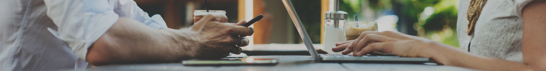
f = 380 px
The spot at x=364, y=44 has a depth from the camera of 0.750 m.
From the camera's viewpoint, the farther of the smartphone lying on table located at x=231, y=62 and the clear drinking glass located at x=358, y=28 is the clear drinking glass.
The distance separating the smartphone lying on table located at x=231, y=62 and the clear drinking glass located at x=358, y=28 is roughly 0.447 m.
